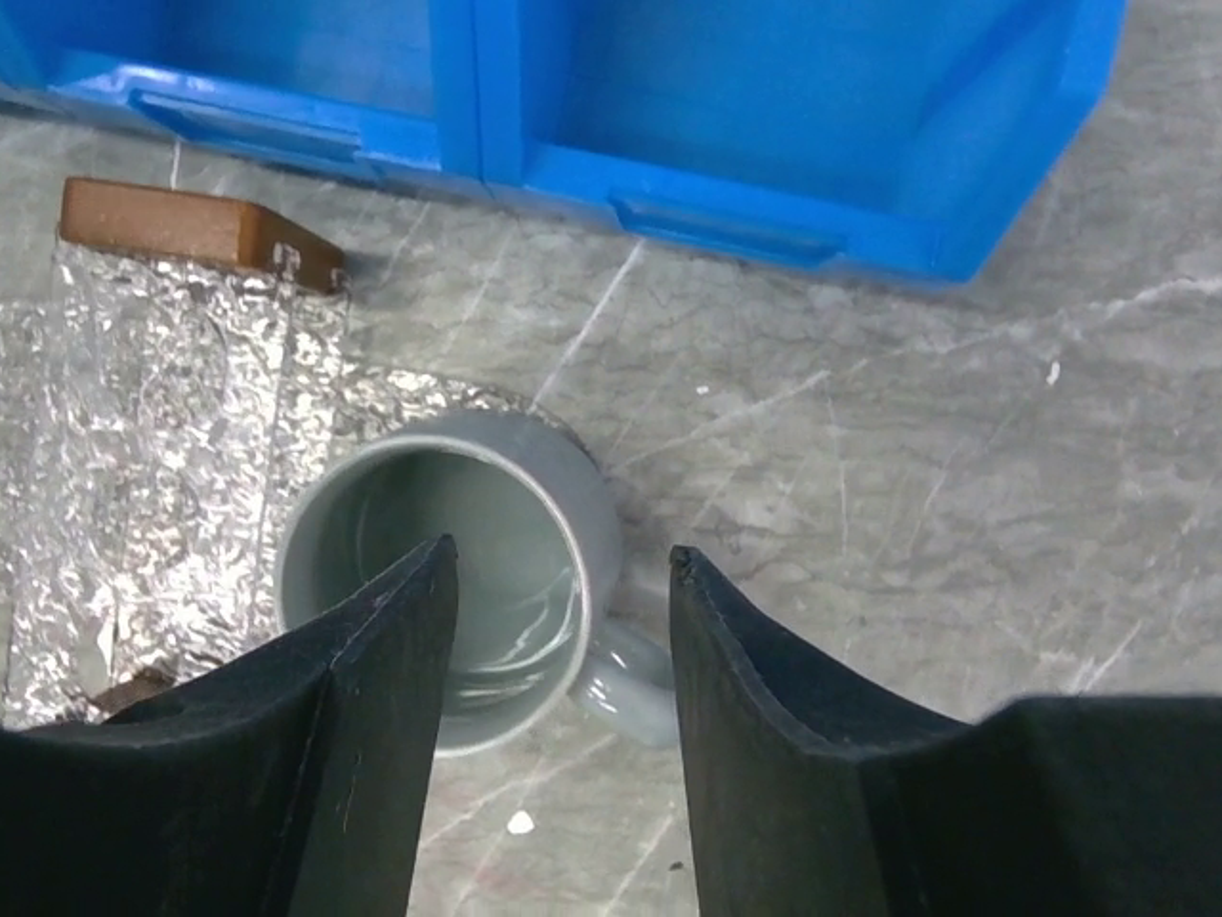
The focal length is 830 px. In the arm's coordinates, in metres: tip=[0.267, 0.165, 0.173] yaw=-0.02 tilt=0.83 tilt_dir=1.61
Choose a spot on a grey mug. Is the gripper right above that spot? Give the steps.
Grey mug: pixel (526, 574)
Where the gripper would land: (600, 495)
Offset right in the image ≈ -0.030 m
Offset up in the image ≈ -0.033 m
Image right, in the arm's axes = (cos(yaw), sin(yaw)) = (cos(-0.02), sin(-0.02)) = (1.000, -0.020)
Image up, in the arm's axes = (-sin(yaw), cos(yaw)) = (0.020, 1.000)
Move = offset right × image right + offset up × image up = -0.030 × (1.000, -0.020) + (-0.033) × (0.020, 1.000) = (-0.031, -0.032) m
New position = tip + move = (0.267, 0.165) + (-0.031, -0.032) = (0.236, 0.133) m
Distance to move = √((-0.031)² + (-0.032)²) = 0.045 m
Lined up (within 0.02 m)? 0.045 ≥ 0.02, so no
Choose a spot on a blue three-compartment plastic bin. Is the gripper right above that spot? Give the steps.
Blue three-compartment plastic bin: pixel (814, 134)
Where the gripper would land: (600, 495)
Offset right in the image ≈ 0.076 m
Offset up in the image ≈ 0.129 m
Image right, in the arm's axes = (cos(yaw), sin(yaw)) = (cos(-0.02), sin(-0.02)) = (1.000, -0.020)
Image up, in the arm's axes = (-sin(yaw), cos(yaw)) = (0.020, 1.000)
Move = offset right × image right + offset up × image up = 0.076 × (1.000, -0.020) + 0.129 × (0.020, 1.000) = (0.079, 0.127) m
New position = tip + move = (0.267, 0.165) + (0.079, 0.127) = (0.346, 0.292) m
Distance to move = √(0.079² + 0.127²) = 0.150 m
Lined up (within 0.02 m)? 0.150 ≥ 0.02, so no
